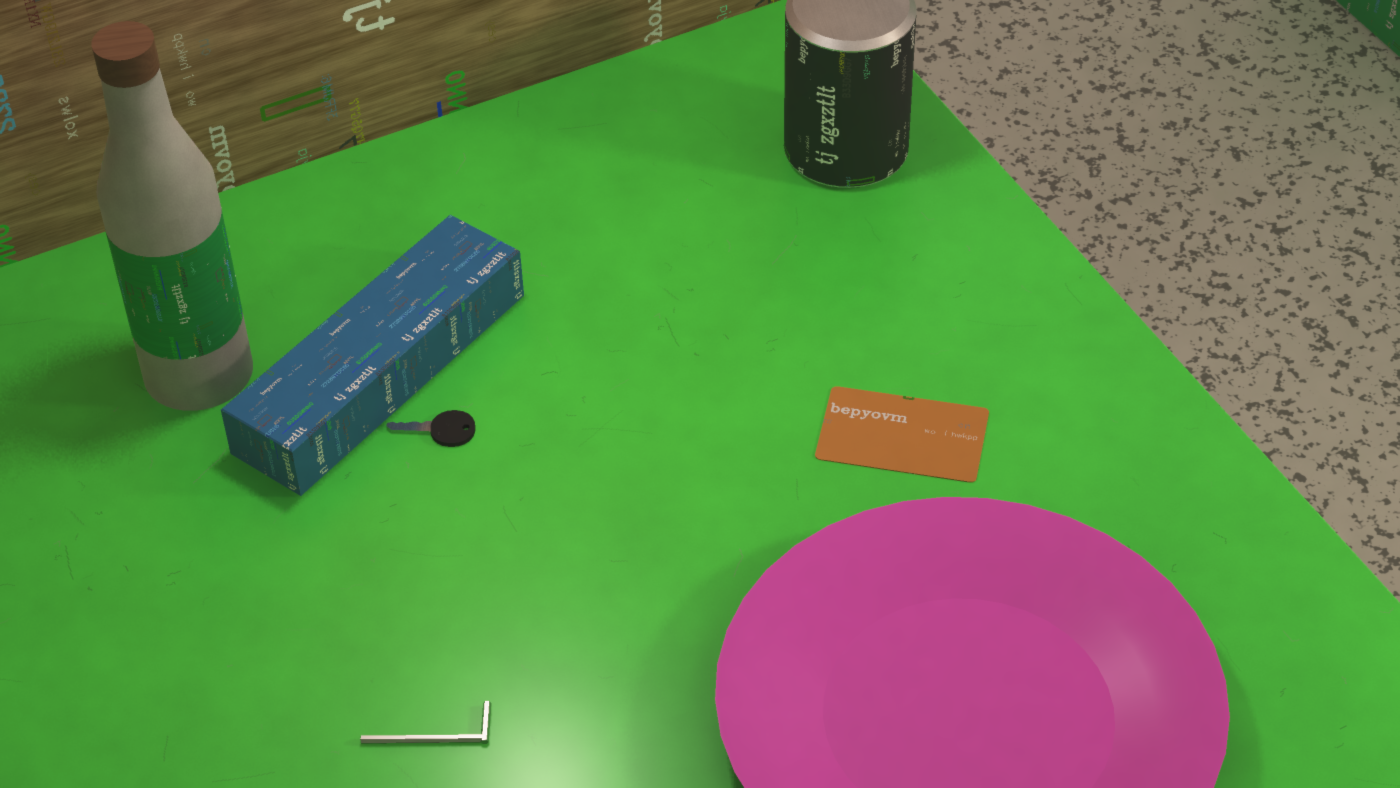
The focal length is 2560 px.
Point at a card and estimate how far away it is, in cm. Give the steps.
Pixel: (902, 434)
Endpoints: (823, 422), (982, 445)
Size in the image = sqrt((982 - 823)^2 + (445 - 422)^2) = 161 px
Physical size ≈ 8.6 cm
Depth = focal length * physical size / size in the image = 2560 * 8.6 / 161 = 136.7 cm
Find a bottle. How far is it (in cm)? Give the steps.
Pixel: (166, 234)
Endpoints: (105, 229), (219, 201)
Size in the image = sqrt((219 - 105)^2 + (229 - 201)^2) = 117 px
Physical size ≈ 5.9 cm
Depth = focal length * physical size / size in the image = 2560 * 5.9 / 117 = 129.1 cm
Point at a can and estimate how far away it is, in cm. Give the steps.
Pixel: (848, 88)
Endpoints: (784, 94), (911, 94)
Size in the image = 911 - 784 = 127 px
Physical size ≈ 7.3 cm
Depth = focal length * physical size / size in the image = 2560 * 7.3 / 127 = 147.1 cm
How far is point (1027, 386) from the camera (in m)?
1.388
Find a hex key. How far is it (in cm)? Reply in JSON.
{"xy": [438, 738], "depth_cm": 123.1}
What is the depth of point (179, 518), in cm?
133.3
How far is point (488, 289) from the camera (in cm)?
140.7
